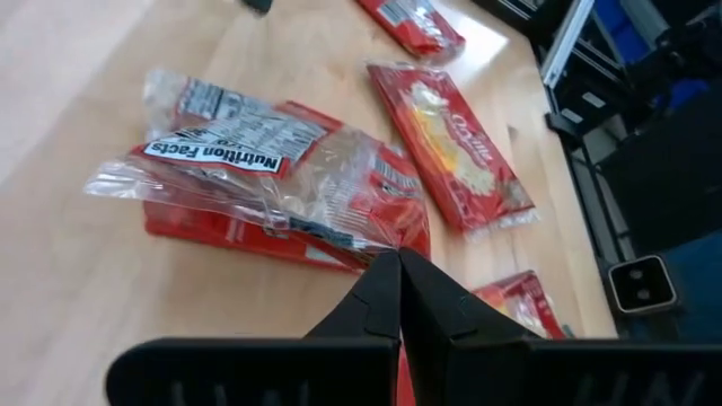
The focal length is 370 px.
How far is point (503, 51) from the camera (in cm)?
48.9
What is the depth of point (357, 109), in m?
0.286
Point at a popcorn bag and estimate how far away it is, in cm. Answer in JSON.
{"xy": [480, 195], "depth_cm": 28.5}
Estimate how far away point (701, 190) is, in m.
1.897
